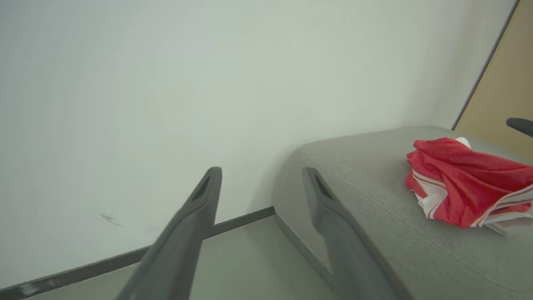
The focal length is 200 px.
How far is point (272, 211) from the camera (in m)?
0.846
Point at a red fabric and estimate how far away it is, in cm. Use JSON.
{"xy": [480, 176], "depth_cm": 32.8}
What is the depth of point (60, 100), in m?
0.319
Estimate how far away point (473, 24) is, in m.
0.959
